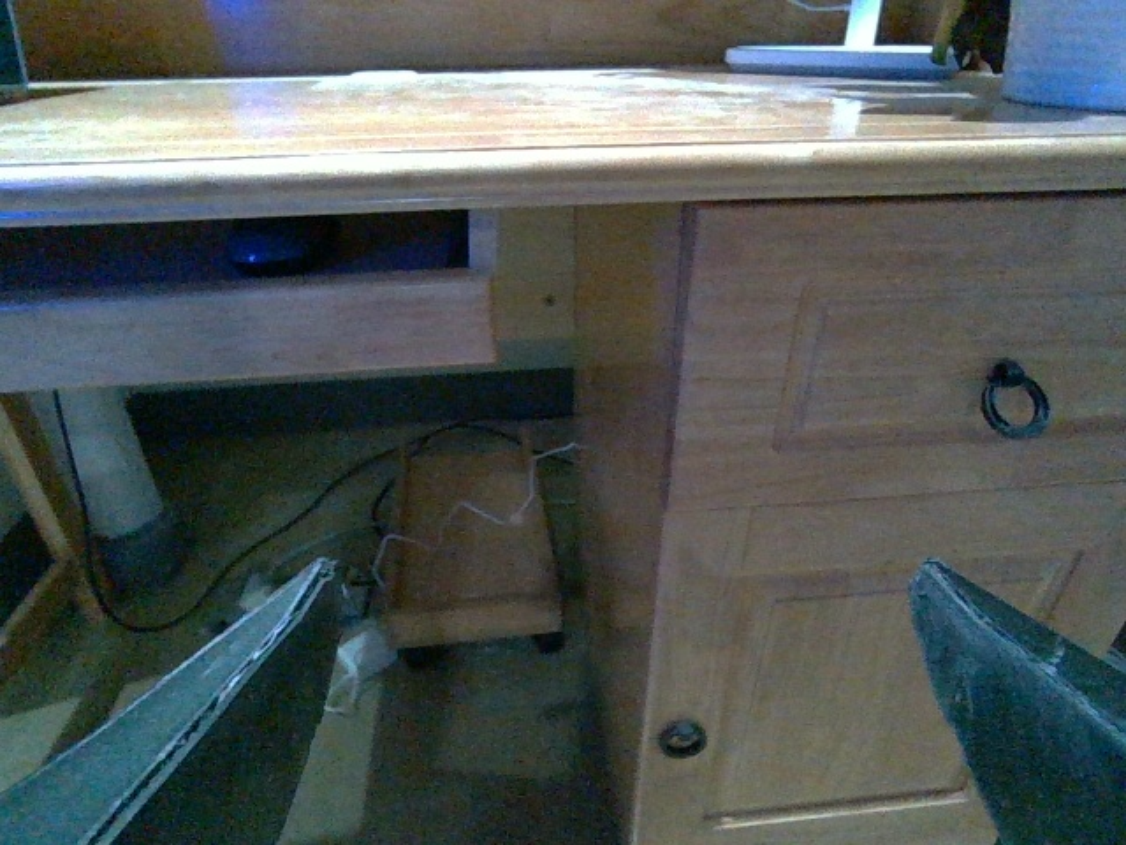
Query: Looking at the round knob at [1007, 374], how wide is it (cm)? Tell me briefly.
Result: Approximately 4.2 centimetres.
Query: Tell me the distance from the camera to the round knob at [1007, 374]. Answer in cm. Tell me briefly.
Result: The round knob at [1007, 374] sits about 39.5 centimetres away.
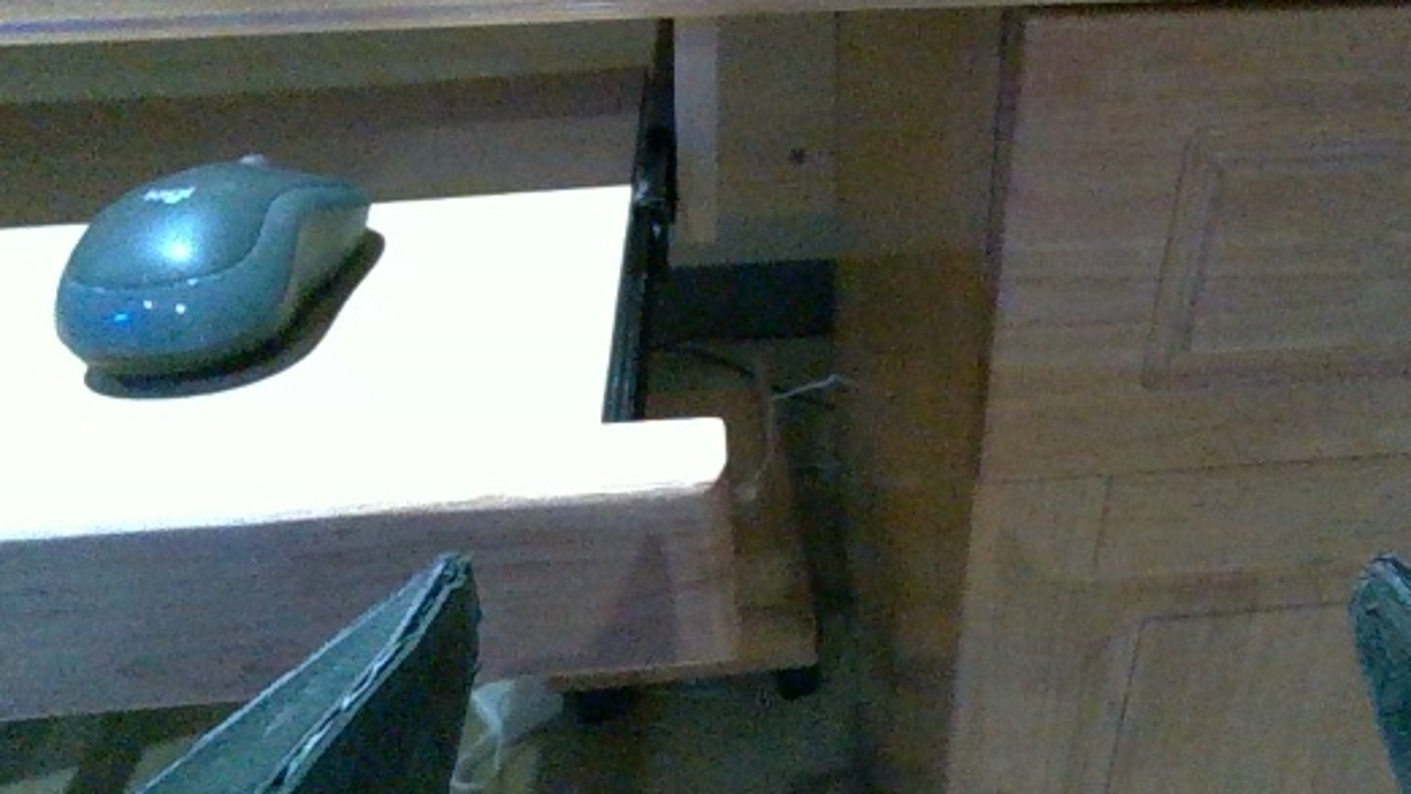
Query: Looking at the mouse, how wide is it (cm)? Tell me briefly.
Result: Approximately 7.4 centimetres.
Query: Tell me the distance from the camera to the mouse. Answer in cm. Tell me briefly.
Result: The mouse sits about 25.0 centimetres away.
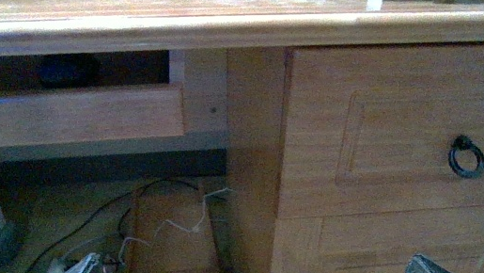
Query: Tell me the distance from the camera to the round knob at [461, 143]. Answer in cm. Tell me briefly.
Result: The round knob at [461, 143] sits about 38.9 centimetres away.
